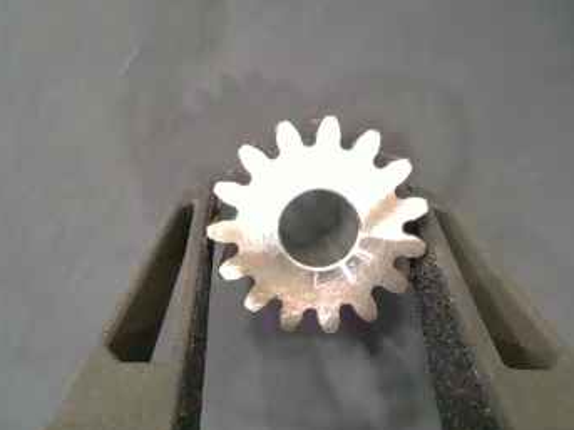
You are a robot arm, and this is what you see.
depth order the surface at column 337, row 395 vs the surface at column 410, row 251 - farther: the surface at column 337, row 395
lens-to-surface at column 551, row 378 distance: 8 centimetres
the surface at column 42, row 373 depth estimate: 17 centimetres
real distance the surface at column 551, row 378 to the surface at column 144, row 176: 12 centimetres
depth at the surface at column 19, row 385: 17 centimetres
